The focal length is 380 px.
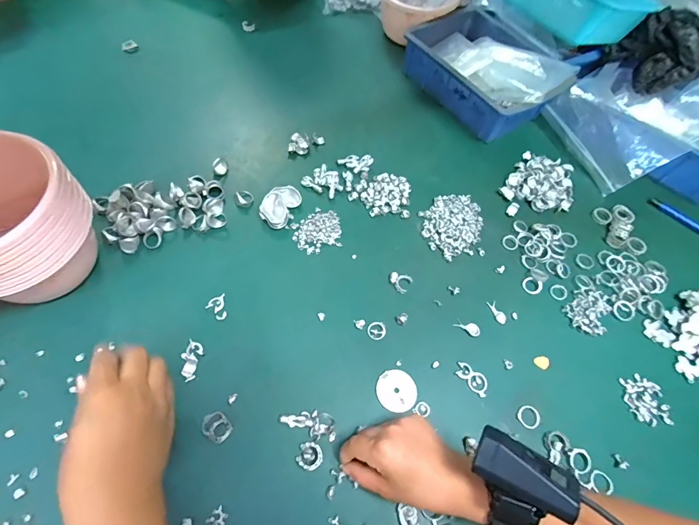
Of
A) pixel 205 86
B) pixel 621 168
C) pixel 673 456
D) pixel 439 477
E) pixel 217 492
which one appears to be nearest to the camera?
pixel 439 477

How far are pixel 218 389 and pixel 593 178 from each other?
0.617 meters

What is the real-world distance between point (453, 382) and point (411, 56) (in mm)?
535

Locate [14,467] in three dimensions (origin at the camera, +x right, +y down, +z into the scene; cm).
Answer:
(-31.3, 19.0, 34.8)

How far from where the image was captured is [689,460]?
0.416 metres

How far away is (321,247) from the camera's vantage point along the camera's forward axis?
49.1 centimetres

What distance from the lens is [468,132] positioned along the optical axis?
24.43 inches

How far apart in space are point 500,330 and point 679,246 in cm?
37.0

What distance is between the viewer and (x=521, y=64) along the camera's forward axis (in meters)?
0.597

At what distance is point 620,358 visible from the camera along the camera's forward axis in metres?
0.463

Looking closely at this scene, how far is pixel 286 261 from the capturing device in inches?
18.84

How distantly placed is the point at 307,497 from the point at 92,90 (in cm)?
70.4

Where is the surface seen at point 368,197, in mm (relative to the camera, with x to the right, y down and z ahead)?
(25, -93, 532)

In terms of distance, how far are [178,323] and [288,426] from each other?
0.169m

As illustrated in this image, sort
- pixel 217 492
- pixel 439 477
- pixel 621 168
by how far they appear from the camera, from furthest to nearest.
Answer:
pixel 621 168, pixel 217 492, pixel 439 477

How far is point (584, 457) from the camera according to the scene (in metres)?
0.402

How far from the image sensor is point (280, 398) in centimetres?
40.0

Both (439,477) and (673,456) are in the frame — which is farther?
(673,456)

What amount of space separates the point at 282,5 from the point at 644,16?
25.44 inches

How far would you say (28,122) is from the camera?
559 millimetres

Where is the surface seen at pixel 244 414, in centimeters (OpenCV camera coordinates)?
(-10.8, 15.5, 38.9)

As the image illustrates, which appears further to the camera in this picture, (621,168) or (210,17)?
(210,17)

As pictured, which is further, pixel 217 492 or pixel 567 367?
pixel 567 367
